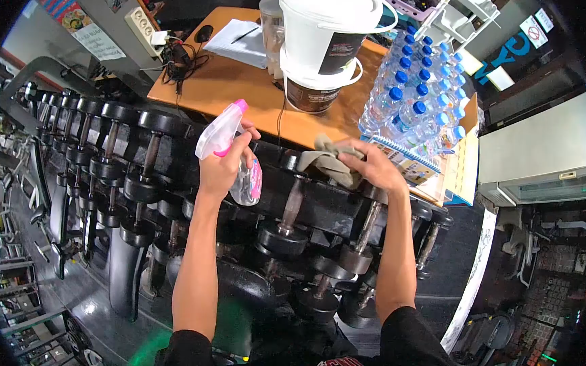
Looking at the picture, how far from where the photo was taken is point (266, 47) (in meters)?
0.51

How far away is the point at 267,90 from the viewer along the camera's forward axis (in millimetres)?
625

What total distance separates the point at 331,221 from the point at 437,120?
0.39 m

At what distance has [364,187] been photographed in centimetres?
52.4

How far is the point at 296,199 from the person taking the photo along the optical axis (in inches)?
19.18

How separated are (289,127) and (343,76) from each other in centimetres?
23.5

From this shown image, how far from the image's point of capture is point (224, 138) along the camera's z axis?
249 mm

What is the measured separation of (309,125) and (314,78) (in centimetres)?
19.1

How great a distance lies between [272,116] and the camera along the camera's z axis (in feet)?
2.05

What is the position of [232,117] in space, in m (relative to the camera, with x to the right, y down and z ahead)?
(-0.074, -0.081, 0.240)

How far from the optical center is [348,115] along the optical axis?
2.088 ft

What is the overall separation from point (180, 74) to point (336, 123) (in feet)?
1.98

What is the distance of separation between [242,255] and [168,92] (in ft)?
2.35

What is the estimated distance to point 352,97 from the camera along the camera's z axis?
2.139 ft

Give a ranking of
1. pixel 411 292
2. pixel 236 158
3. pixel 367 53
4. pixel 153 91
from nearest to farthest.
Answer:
pixel 236 158
pixel 411 292
pixel 153 91
pixel 367 53

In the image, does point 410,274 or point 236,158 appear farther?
point 410,274

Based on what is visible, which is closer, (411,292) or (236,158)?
(236,158)

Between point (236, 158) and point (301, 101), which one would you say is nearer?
point (236, 158)

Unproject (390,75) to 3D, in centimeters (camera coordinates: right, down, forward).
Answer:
(26.9, -29.9, 47.3)

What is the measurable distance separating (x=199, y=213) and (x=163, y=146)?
1.279ft

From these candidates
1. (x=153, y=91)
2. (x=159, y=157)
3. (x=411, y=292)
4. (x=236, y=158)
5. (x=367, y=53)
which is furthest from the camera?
(x=367, y=53)

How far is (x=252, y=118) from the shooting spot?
0.62 meters

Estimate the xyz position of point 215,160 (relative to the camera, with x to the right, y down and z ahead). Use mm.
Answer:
(-100, -30, 254)
